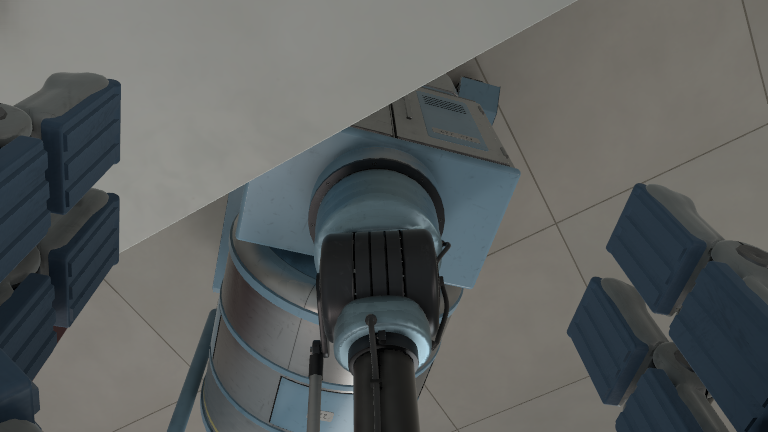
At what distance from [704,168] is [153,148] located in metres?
1.48

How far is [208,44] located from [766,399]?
1.609 ft

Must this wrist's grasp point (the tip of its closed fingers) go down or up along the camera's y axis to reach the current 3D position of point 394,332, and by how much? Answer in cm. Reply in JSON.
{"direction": "down", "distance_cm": 12.2}

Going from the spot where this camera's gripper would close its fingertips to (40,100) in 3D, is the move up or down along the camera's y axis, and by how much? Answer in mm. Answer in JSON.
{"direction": "up", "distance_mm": 23}

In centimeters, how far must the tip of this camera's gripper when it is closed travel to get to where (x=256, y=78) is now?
40.5

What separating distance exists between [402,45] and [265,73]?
4.74 inches

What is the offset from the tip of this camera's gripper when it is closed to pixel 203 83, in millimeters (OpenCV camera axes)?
(-154, -116, 372)

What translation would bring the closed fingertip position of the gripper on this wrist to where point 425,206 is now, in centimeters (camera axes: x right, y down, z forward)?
(5.8, -1.4, 64.4)

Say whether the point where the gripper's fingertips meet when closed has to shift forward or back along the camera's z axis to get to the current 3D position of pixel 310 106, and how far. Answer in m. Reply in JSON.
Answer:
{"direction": "forward", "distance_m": 0.385}

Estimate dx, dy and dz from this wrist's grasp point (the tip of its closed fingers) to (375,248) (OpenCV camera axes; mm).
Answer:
(-7, 36, 539)

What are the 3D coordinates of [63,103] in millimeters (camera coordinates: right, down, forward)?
(-60, -21, 112)

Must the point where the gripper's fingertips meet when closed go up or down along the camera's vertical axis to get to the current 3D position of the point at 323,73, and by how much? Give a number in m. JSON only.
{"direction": "up", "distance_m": 0.125}

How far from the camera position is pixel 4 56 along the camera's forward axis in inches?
19.87

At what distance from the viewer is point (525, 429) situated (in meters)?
2.05

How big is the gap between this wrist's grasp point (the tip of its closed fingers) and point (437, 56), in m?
0.40

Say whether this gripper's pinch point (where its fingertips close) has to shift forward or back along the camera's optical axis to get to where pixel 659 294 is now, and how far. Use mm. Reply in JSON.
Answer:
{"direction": "back", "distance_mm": 20}

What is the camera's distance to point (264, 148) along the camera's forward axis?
1.812 ft

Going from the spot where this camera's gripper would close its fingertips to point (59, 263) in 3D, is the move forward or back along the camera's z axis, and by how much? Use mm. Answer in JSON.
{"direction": "back", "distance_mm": 30}

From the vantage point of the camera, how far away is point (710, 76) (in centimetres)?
146.0

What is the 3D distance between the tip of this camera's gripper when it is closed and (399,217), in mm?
606
